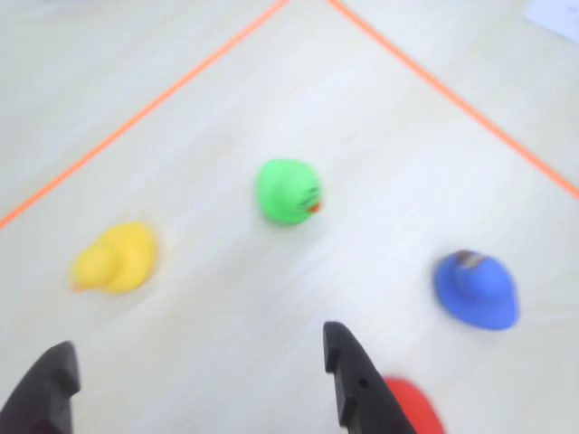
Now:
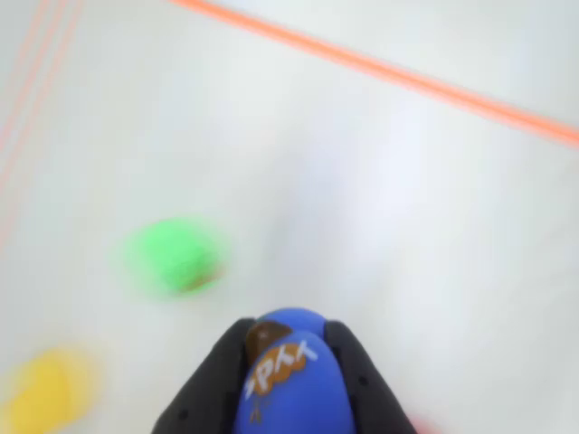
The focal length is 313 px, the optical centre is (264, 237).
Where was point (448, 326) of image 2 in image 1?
[464, 346]
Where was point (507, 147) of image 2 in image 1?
[544, 234]
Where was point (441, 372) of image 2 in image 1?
[449, 377]
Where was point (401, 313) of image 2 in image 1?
[430, 323]
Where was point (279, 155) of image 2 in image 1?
[371, 178]
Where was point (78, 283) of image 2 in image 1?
[186, 212]
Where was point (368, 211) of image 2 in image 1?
[426, 241]
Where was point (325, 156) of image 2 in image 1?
[406, 191]
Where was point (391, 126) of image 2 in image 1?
[462, 187]
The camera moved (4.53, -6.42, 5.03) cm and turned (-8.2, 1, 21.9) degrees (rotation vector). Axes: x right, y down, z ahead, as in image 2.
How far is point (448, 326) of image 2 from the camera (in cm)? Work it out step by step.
In image 1: (464, 346)
Lens distortion: small
With the camera's turn undone = (464, 346) rotated by (8.2, -1, -21.9) degrees = (469, 220)
Shift in y = 220 - 326 = -106 px
Pixels from centre = 220 - 237 = -17 px
Depth = (focal length * move down - pixels from centre * move ahead) / shift = (313 * (-6.42) - (-17) * 5.03) / (-106) = (-2009.46 - (-85.51)) / (-106) = -1923.95 / (-106) = 18.2 cm
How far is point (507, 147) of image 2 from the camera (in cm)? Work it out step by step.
In image 1: (544, 234)
Lens distortion: small
With the camera's turn undone = (544, 234) rotated by (8.2, -1, -21.9) degrees = (514, 84)
Shift in y = 84 - 147 = -63 px
Pixels from centre = 84 - 237 = -153 px
Depth = (focal length * move down - pixels from centre * move ahead) / shift = (313 * (-6.42) - (-153) * 5.03) / (-63) = (-2009.46 - (-769.59)) / (-63) = -1239.87 / (-63) = 19.7 cm
